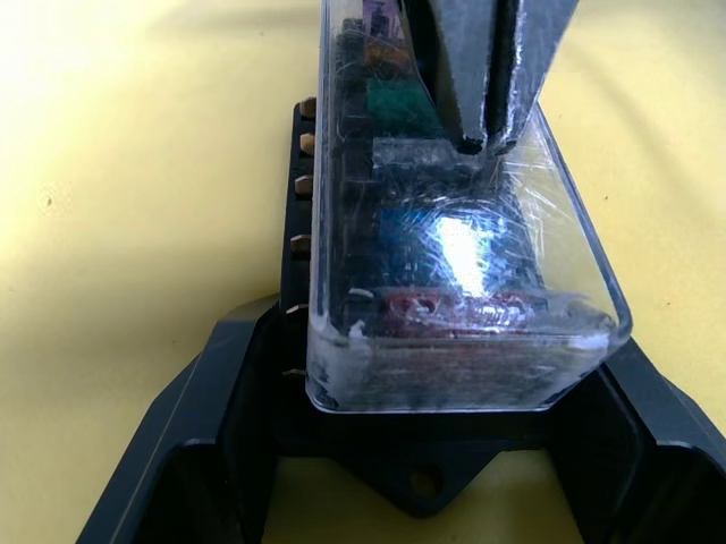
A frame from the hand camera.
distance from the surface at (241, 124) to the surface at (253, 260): 5.1cm.
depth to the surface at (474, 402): 6.6cm.
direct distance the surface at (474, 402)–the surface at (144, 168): 10.3cm.
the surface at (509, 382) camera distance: 6.2cm.
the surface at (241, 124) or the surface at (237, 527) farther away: The surface at (241, 124).
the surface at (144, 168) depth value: 11.9cm.
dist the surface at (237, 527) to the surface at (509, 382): 4.3cm.
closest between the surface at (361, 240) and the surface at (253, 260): The surface at (361, 240).
